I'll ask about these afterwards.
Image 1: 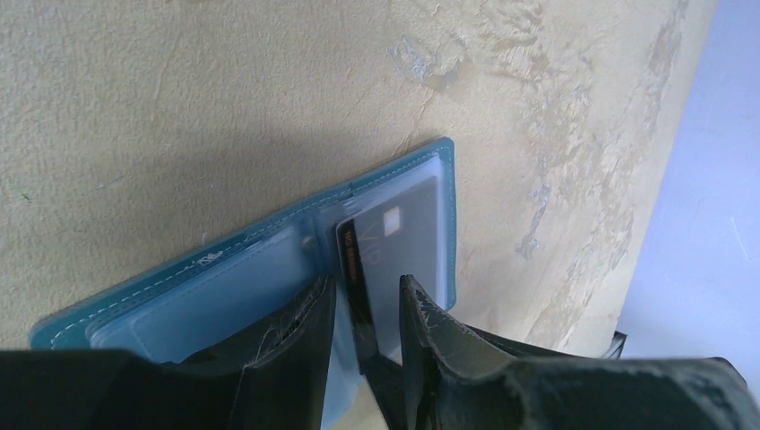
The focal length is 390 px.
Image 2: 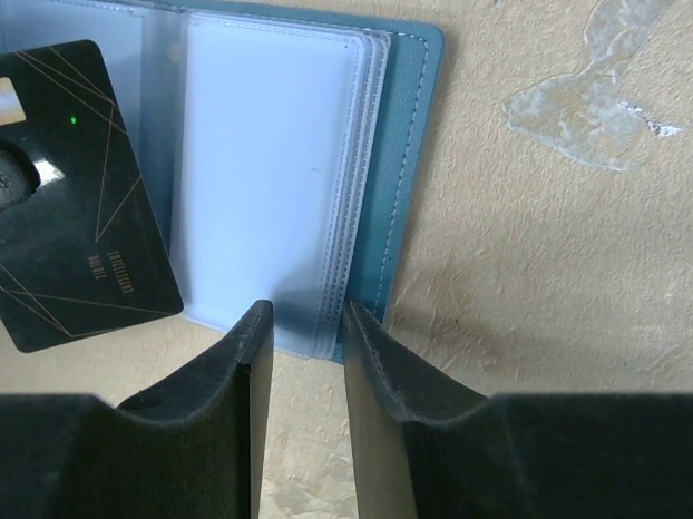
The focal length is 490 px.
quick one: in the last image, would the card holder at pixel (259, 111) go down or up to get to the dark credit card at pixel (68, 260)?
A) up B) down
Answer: B)
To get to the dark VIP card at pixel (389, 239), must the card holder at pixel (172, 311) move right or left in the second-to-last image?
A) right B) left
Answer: A)
